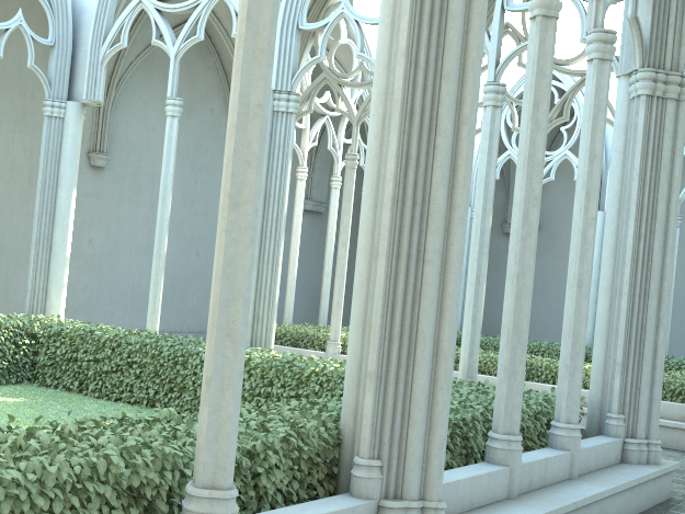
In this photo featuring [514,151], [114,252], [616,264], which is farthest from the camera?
[514,151]

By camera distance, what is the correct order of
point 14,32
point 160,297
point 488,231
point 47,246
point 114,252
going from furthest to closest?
point 114,252 > point 14,32 > point 47,246 > point 160,297 > point 488,231

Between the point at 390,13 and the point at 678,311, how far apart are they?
22293 millimetres

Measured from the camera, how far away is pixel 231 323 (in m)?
4.25

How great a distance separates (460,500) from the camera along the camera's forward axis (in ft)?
20.7

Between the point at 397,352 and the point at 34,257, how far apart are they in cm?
967

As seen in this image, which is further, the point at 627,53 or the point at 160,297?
the point at 160,297

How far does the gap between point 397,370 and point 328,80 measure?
12.5 m

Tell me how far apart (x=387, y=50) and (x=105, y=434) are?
2.75 metres

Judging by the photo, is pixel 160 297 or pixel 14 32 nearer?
pixel 160 297

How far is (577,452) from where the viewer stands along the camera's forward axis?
8.10 metres

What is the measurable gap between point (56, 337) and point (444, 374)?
8049mm

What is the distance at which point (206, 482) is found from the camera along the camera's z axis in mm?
4220

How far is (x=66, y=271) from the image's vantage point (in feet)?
45.8

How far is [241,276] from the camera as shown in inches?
168

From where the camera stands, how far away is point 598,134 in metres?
8.21

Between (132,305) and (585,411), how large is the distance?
11078 mm

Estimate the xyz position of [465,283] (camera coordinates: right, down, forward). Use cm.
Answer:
(307, 66, 2474)

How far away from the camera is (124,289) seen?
21227 millimetres

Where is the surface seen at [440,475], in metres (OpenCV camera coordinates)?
(0.55, 1.23, 5.52)

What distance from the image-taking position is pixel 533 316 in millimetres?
28244

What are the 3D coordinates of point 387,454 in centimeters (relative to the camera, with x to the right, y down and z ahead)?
(25, 110, 544)

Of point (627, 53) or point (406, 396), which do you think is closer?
point (406, 396)
